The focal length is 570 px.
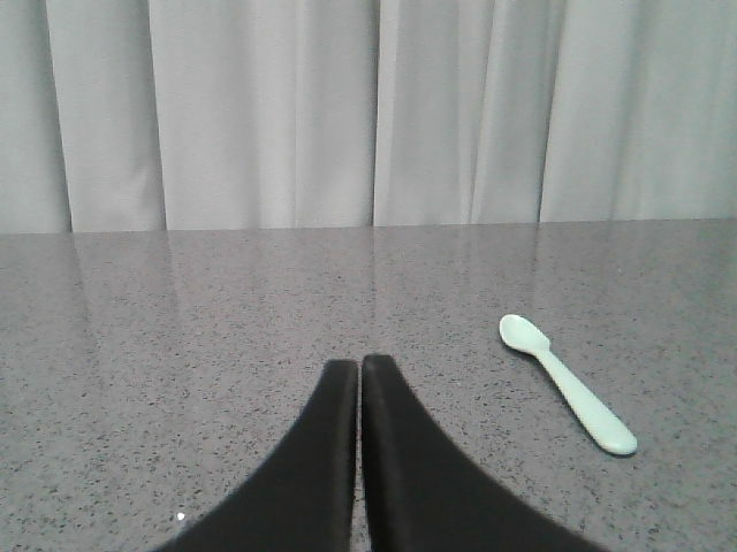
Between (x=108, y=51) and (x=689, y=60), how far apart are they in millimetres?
725

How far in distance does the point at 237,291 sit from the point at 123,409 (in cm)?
19.3

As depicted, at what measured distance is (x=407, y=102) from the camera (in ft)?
2.343

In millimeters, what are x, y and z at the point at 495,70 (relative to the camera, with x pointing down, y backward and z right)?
(-224, -701, 174)

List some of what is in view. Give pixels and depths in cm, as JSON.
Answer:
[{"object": "countertop", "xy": [173, 345], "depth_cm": 43.2}, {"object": "curtain", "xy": [264, 114], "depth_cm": 72.4}]

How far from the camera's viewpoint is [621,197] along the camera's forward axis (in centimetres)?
78.4

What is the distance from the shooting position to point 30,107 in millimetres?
683

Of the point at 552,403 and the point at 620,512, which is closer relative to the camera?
the point at 620,512

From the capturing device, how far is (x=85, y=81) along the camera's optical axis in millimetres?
674

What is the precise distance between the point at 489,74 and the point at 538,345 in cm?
41.5

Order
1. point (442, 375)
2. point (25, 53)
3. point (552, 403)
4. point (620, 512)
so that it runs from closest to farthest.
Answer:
point (620, 512)
point (552, 403)
point (442, 375)
point (25, 53)

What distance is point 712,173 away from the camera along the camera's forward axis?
0.780 metres

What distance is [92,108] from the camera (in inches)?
26.97

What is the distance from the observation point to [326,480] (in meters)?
0.073

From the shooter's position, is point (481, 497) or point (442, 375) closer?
point (481, 497)

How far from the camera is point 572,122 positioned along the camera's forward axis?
0.733 m

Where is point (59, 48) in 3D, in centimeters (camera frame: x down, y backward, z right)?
(-23.5, -65.9, -33.9)

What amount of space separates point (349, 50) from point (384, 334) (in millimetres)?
401
